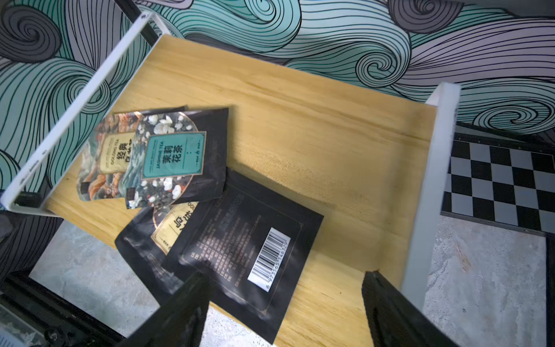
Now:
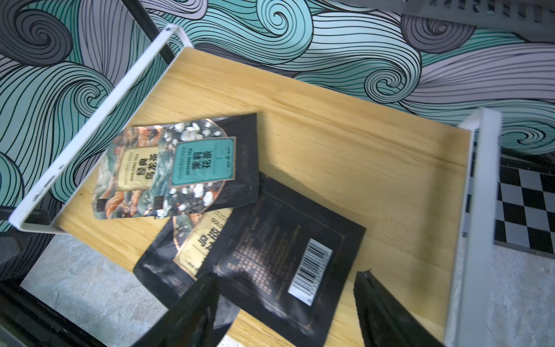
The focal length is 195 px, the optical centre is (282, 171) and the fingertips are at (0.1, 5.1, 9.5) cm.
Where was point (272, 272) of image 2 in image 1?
[232, 260]
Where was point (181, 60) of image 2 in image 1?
[160, 47]
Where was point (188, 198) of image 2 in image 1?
[157, 191]
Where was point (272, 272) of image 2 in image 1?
[232, 260]
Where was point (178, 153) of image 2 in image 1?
[150, 146]
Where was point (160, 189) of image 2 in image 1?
[132, 181]
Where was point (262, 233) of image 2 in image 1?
[224, 223]
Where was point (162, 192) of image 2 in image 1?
[133, 183]
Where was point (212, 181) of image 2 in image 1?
[181, 175]
